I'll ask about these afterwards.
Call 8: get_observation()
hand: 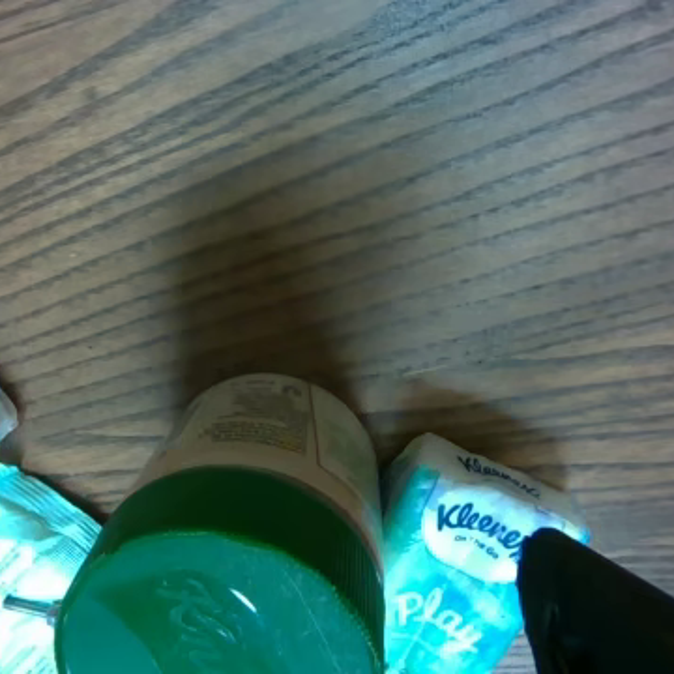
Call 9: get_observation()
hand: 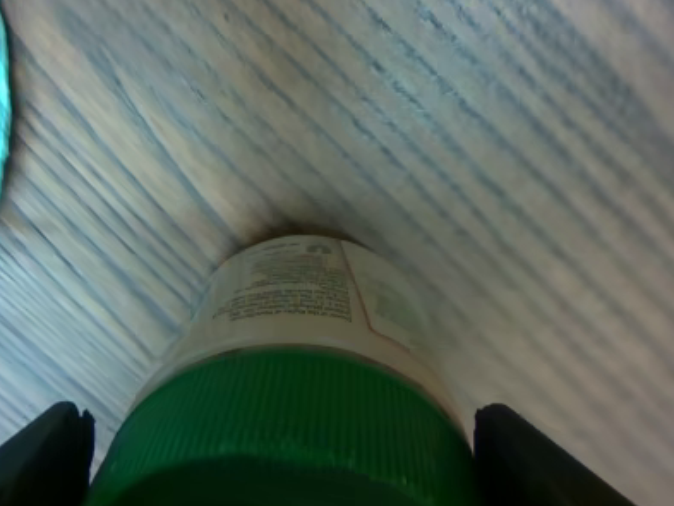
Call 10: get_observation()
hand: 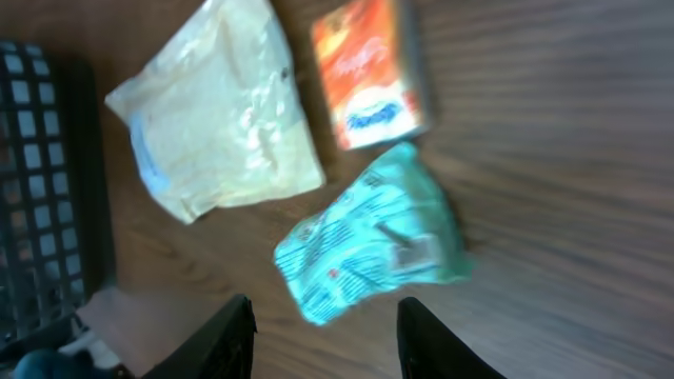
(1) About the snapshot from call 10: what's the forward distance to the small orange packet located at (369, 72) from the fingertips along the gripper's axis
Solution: About 4.3 inches, forward only.
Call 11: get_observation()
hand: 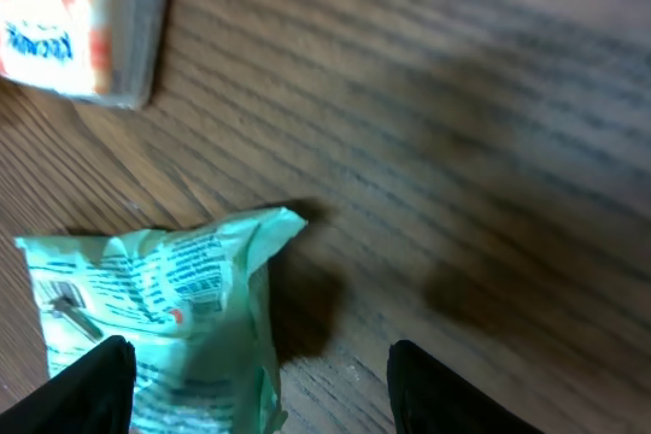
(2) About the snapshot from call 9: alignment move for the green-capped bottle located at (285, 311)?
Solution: 0.1 inches left and 0.7 inches up, then it's aligned.
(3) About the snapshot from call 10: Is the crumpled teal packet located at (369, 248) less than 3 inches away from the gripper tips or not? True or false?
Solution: false
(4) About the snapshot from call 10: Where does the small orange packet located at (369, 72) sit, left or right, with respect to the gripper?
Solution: From what I can see, right.
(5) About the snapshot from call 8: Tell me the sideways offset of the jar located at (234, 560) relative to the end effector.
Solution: Close to 0.2 inches left.
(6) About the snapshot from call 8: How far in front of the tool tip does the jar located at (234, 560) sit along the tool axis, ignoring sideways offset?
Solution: It's 0.3 inches.
